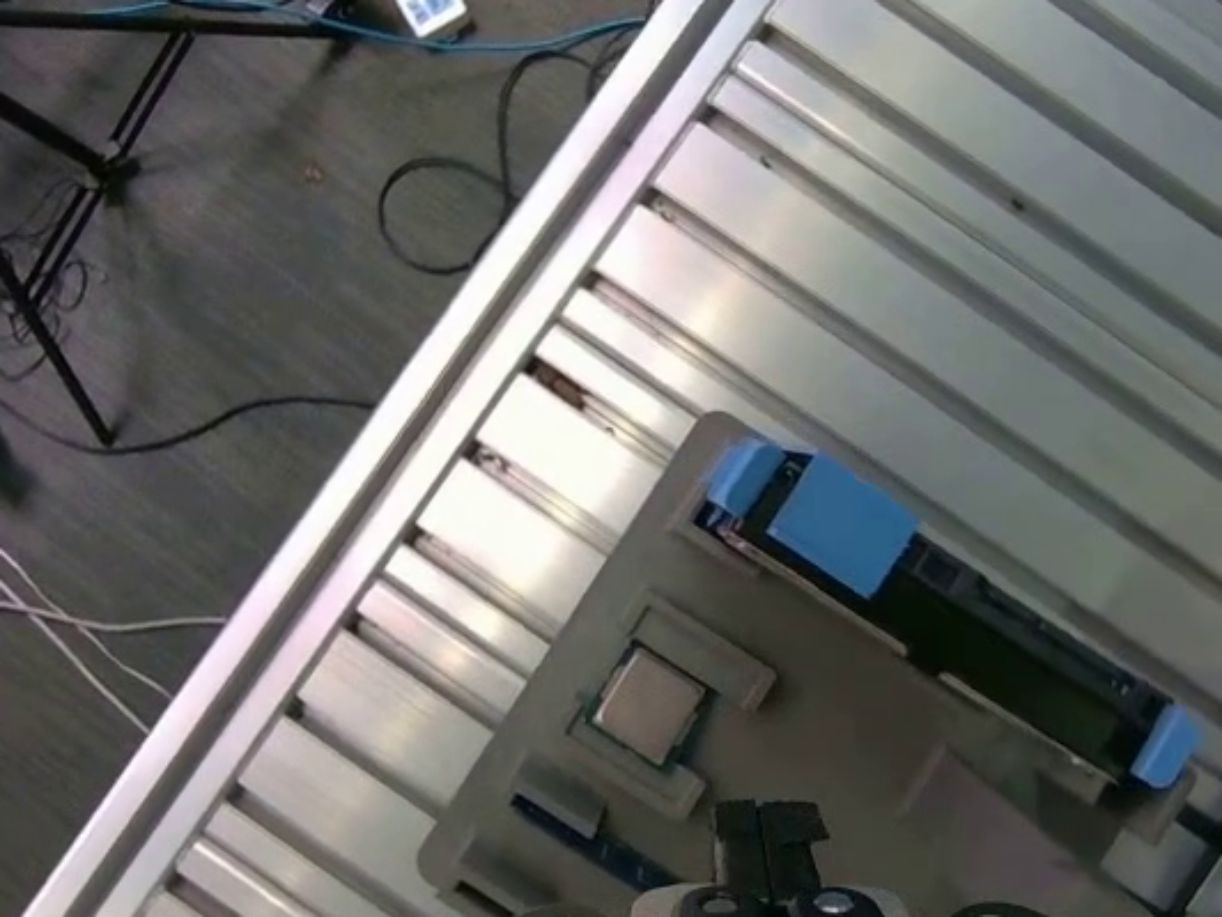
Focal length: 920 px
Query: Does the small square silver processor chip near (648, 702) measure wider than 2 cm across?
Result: Yes.
